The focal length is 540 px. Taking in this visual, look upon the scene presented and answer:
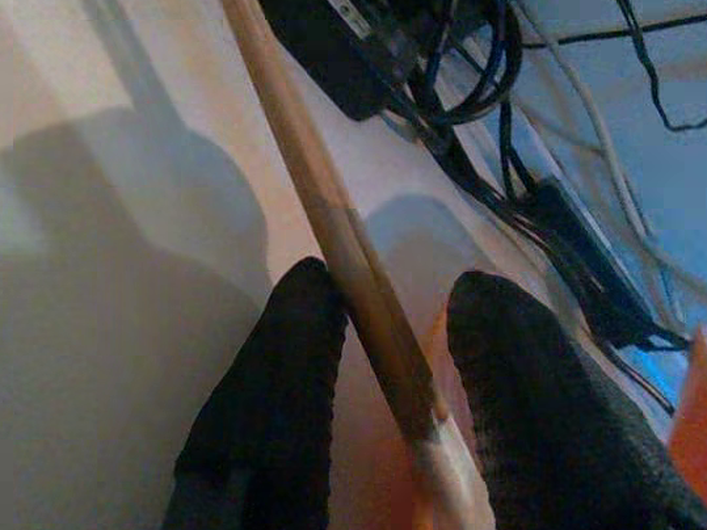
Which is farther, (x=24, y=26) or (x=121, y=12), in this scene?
(x=121, y=12)

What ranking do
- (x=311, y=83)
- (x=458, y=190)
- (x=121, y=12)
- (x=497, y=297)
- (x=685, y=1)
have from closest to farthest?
(x=497, y=297) < (x=121, y=12) < (x=311, y=83) < (x=458, y=190) < (x=685, y=1)

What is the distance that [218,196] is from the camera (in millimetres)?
128

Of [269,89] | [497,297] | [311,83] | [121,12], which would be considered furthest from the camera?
[311,83]

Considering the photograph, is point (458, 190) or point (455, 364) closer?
point (455, 364)

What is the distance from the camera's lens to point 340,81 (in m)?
0.211

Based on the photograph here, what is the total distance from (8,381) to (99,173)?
0.153 ft

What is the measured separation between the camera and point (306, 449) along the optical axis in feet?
0.211

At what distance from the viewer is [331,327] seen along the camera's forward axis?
0.084 metres

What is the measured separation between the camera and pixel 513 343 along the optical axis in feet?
0.246

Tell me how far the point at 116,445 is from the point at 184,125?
8.2cm

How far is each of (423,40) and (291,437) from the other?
210mm

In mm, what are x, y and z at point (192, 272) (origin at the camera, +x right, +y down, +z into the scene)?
(-33, 1, 109)

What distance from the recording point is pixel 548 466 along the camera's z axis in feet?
0.204

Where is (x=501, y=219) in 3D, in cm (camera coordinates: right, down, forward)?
(9.1, -2.8, 32.4)

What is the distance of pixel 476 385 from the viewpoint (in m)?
0.081

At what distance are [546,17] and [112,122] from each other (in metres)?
0.390

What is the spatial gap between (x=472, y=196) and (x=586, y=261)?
0.128 meters

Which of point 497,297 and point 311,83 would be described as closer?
point 497,297

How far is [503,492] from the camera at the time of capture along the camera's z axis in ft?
0.233

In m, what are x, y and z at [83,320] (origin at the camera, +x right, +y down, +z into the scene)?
(-0.044, 0.009, 0.086)

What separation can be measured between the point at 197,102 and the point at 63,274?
71 millimetres

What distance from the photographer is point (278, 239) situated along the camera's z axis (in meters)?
0.137
